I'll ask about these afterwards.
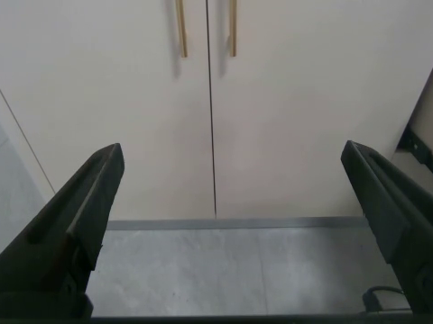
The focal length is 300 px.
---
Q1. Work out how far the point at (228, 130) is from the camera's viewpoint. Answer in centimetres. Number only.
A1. 62.2

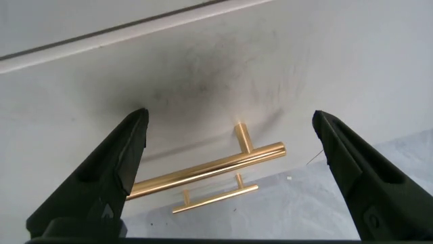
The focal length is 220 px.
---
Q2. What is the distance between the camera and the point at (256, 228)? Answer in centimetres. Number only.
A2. 52.8

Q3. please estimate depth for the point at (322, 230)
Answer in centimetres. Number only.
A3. 50.6

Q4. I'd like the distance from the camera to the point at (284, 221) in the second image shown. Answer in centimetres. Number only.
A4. 52.5

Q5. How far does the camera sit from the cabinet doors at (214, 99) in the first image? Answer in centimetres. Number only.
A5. 57.3

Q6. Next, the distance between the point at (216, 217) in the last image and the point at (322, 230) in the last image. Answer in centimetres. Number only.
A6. 25.0

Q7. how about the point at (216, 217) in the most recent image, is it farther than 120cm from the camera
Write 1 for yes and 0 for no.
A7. 0

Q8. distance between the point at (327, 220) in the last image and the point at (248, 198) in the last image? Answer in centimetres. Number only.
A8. 18.9

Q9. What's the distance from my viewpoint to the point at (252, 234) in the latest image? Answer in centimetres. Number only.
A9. 52.5

